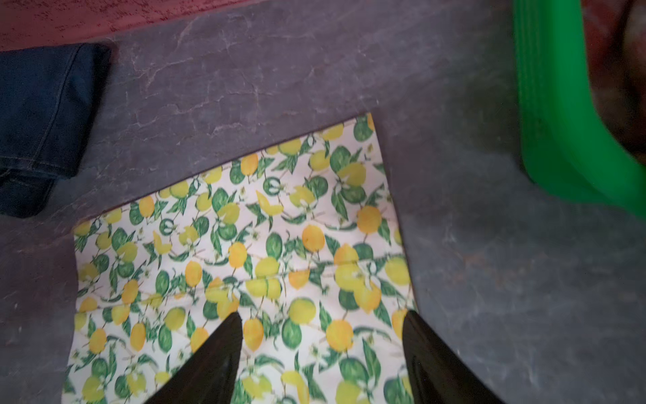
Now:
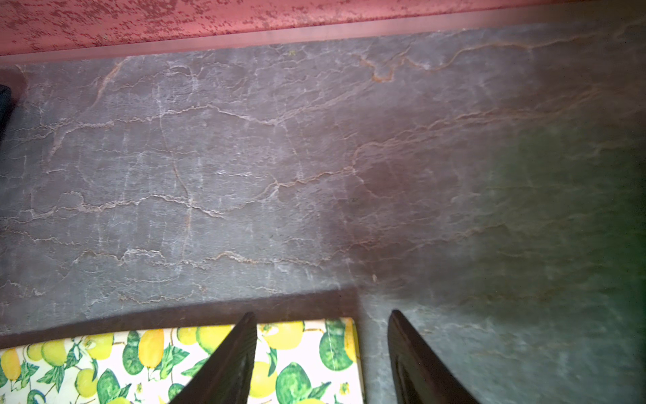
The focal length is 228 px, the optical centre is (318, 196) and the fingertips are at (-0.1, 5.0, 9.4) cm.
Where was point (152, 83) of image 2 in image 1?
[217, 29]
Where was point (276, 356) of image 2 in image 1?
[329, 145]
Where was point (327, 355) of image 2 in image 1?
[358, 133]
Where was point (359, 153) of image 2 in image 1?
[361, 40]
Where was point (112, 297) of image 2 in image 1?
[209, 156]
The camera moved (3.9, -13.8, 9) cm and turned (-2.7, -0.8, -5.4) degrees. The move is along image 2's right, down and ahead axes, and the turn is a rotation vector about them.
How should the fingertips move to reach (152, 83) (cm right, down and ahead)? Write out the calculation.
In image 1: (217, 29)
Lens distortion: small
With the camera's turn undone = (217, 29) rotated by (2.7, 0.8, 5.4) degrees = (234, 4)
Shift in x = 234 − 152 = 82 px
Pixels from centre = 234 − 318 = -84 px
Depth = (focal length × move right − pixels from centre × move ahead) ÷ shift = (228 × 3.9 − (-84) × 9) ÷ 82 = (889.2 − (-756)) ÷ 82 = 1645.2 ÷ 82 = 20.1 cm
Right of the camera ≈ -14.8 cm
Down from the camera ≈ -9.3 cm
From the fingertips = (right, down, depth) − fingertips = (-14.8, -9.3, 20.1) − (-0.1, 5.0, 9.4) = (-14.7, -14.3, 10.7) cm
Is that point where the fingertips would close? no
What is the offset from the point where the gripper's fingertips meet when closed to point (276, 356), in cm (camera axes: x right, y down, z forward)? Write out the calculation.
In image 1: (329, 145)
Lens distortion: small
With the camera's turn undone = (329, 145) rotated by (2.7, 0.8, 5.4) degrees = (338, 135)
Shift in y = 135 − 356 = -221 px
Pixels from centre = 135 − 196 = -61 px
Depth = (focal length × move down − pixels from centre × move ahead) ÷ shift = (228 × (-13.8) − (-61) × 9) ÷ (-221) = (-3146.4 − (-549)) ÷ (-221) = -2597.4 ÷ (-221) = 11.8 cm
Right of the camera ≈ -2.2 cm
Down from the camera ≈ 7.8 cm
From the fingertips = (right, down, depth) − fingertips = (-2.2, 7.8, 11.8) − (-0.1, 5.0, 9.4) = (-2.1, 2.8, 2.4) cm
Is that point where the fingertips would close? no
